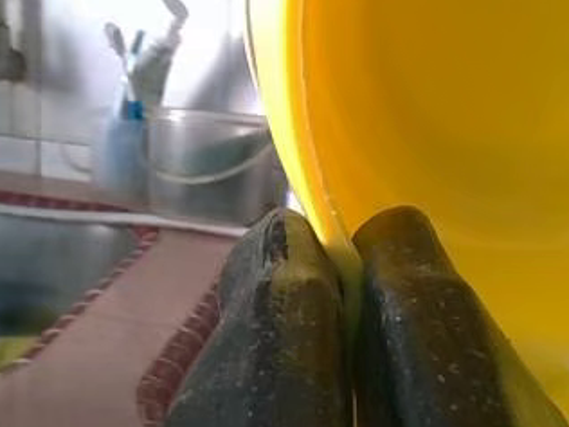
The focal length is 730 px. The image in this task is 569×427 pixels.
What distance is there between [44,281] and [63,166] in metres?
0.124

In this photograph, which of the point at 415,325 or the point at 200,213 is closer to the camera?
the point at 415,325

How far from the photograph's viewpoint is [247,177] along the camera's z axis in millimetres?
563

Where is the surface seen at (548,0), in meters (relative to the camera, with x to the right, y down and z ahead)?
(0.051, -0.041, 0.142)

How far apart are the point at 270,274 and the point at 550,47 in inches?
3.83

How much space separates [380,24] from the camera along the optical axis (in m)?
0.129

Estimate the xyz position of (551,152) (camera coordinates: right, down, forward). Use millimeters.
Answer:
(56, -13, 152)

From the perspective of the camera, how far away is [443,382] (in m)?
0.062

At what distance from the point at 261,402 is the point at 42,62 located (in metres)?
0.670

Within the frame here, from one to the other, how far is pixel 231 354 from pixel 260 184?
506mm

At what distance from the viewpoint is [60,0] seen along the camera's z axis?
65.1cm

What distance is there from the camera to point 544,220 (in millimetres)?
152

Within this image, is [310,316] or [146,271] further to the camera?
[146,271]

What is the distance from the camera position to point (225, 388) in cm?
6.3

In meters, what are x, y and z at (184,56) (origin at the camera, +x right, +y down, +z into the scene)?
(-0.089, -0.139, 0.644)

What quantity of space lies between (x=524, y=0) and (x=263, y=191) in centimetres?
44.0

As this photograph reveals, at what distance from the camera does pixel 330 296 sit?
0.075m

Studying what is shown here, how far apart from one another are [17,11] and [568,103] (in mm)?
613

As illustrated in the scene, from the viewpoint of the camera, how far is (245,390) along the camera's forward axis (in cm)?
6.2

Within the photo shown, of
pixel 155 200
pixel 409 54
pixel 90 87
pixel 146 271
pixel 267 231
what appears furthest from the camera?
pixel 90 87

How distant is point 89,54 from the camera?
66.0 cm

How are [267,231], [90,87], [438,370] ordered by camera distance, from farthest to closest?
[90,87], [267,231], [438,370]
